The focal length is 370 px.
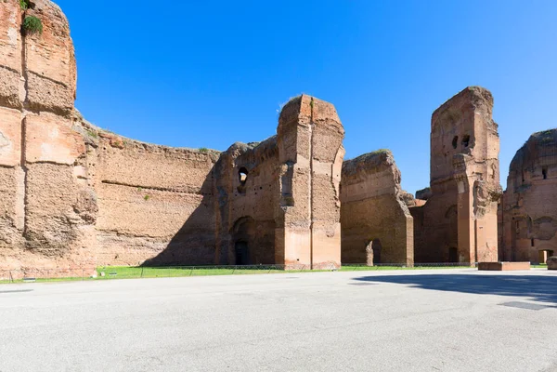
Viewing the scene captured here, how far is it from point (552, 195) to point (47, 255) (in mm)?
34099

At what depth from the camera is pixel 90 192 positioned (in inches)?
492

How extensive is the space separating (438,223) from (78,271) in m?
21.1

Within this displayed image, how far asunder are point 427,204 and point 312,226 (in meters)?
11.8

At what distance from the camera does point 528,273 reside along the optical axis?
14.3 m

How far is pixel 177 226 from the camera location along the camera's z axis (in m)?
22.9

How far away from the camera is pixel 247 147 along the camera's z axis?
24.3 metres

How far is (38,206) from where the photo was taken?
11336 millimetres

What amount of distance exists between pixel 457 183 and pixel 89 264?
20305 millimetres

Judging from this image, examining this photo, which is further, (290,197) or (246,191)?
(246,191)

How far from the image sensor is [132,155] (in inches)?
856

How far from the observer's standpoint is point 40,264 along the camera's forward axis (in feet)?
36.4

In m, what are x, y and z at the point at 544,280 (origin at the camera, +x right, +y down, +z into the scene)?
(7.87, 2.79, 10.95)

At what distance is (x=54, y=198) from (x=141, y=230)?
10087mm

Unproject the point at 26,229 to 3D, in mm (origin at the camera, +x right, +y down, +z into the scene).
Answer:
(-7534, 1290, 11062)

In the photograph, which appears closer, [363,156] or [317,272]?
[317,272]

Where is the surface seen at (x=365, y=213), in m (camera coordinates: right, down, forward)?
(5.47, 1.73, 23.31)

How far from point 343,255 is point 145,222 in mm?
12572

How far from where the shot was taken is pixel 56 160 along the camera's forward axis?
1181cm

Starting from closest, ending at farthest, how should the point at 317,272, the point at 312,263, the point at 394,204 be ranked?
1. the point at 317,272
2. the point at 312,263
3. the point at 394,204

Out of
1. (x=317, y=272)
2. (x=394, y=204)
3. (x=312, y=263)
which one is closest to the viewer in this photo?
(x=317, y=272)

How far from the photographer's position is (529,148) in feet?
102

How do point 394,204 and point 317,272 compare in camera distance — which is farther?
point 394,204
